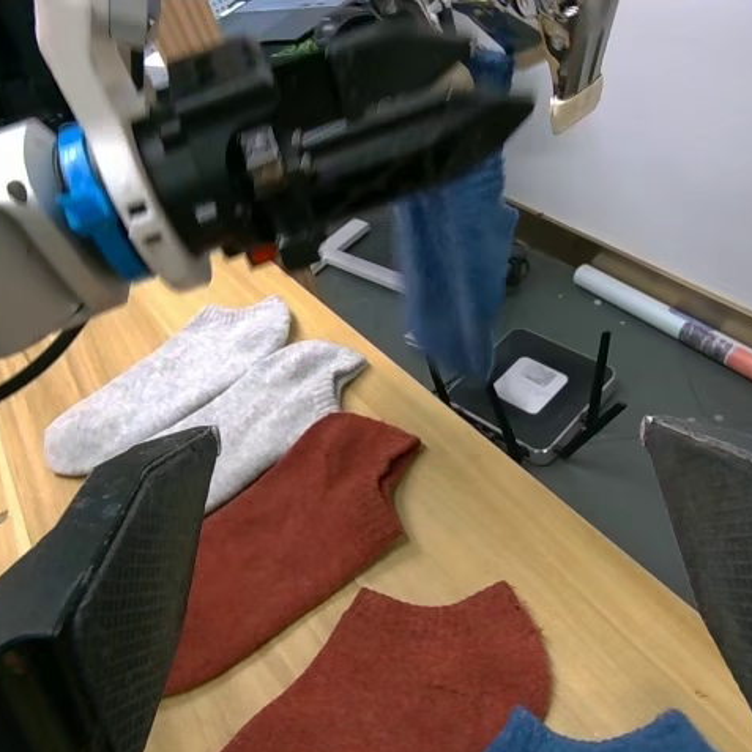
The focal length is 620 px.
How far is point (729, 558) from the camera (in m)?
0.080
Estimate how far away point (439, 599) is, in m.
0.282
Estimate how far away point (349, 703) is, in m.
0.259
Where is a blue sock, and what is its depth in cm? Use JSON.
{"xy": [669, 737], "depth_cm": 22.1}
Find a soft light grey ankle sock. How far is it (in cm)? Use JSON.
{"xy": [213, 350], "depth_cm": 43.5}
